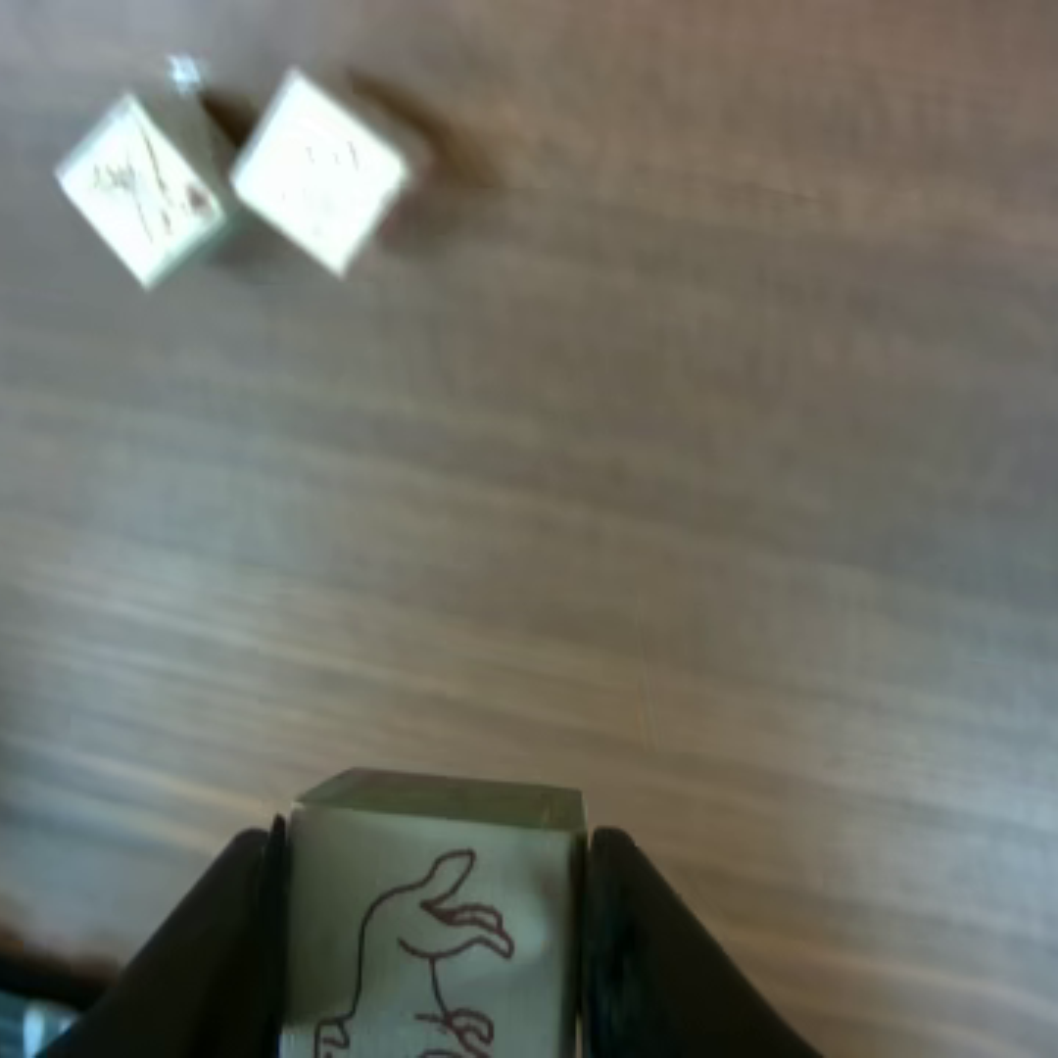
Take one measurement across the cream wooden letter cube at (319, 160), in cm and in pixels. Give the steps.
Physical size ≈ 3.3 cm
Edges: (263, 118), (387, 212)
Size in the image = √((387 - 263)² + (212 - 118)²) = 156 px
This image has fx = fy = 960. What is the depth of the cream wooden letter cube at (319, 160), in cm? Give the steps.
Depth = focal length · physical size / size in the image = 960 · 3.3 / 156 = 20.3 cm
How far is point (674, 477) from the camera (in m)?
0.254
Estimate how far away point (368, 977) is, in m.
0.088
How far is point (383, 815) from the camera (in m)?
0.088
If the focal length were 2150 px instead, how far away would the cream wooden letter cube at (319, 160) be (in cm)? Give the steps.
Depth = focal length · physical size / size in the image = 2150 · 3.3 / 156 = 45.5 cm
